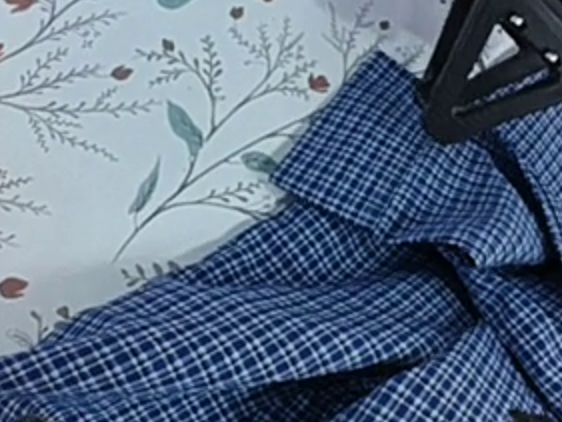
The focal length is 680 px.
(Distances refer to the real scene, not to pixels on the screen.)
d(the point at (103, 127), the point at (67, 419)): 12.8 cm
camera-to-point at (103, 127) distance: 29.4 cm
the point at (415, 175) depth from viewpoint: 30.8 cm
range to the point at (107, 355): 21.9 cm
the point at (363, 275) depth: 29.3 cm
